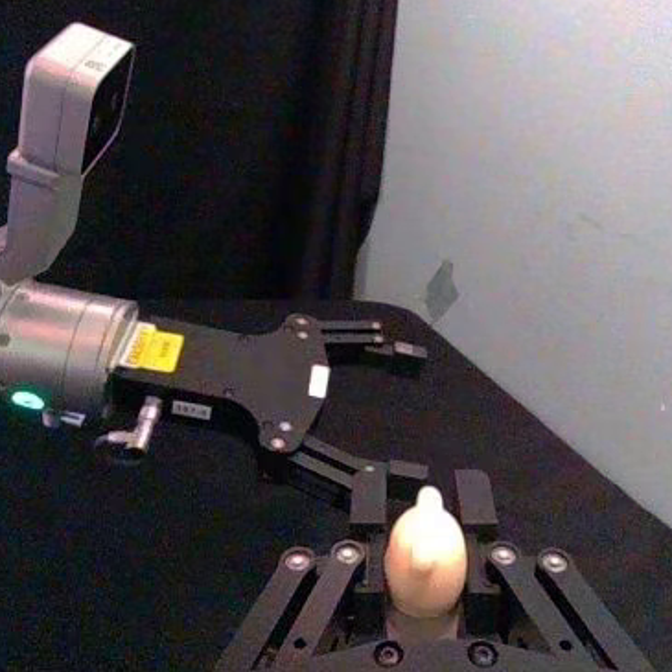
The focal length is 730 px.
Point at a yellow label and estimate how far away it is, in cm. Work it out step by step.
Location: (155, 350)
Edge pixels: (129, 342), (178, 358)
Size in pixels = sqrt((178 - 129)^2 + (358 - 342)^2) = 52 px
Physical size ≈ 2.4 cm
Distance from the camera = focal length * physical size / size in pixels = 730 * 2.4 / 52 = 33.7 cm
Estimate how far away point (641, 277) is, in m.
0.544
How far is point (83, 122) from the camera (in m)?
0.243
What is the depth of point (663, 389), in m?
0.524
